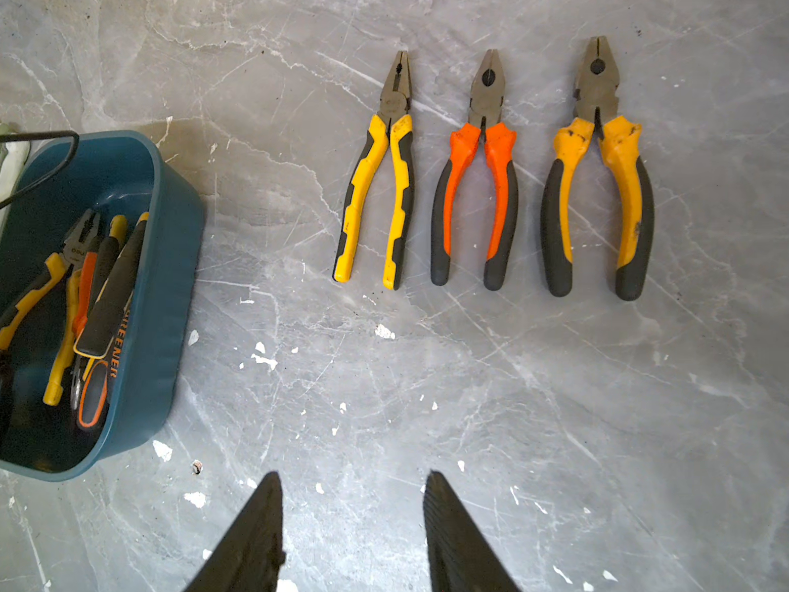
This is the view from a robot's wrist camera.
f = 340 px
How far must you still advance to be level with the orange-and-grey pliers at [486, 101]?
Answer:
~21.5 centimetres
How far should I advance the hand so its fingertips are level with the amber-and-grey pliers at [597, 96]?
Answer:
~19.4 centimetres
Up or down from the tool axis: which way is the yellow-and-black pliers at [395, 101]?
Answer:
Up
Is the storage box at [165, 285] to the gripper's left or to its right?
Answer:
Left
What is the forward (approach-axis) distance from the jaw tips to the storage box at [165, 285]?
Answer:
~17.6 centimetres
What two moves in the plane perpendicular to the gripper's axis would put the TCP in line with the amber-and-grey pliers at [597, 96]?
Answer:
Right: 16.2 centimetres, up: 9.8 centimetres
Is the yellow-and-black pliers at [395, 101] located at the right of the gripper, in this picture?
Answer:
Yes
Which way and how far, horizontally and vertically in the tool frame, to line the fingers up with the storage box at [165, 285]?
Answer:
Left: 14.1 centimetres, down: 2.2 centimetres
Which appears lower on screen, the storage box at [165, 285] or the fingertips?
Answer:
The fingertips
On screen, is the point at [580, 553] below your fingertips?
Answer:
Yes
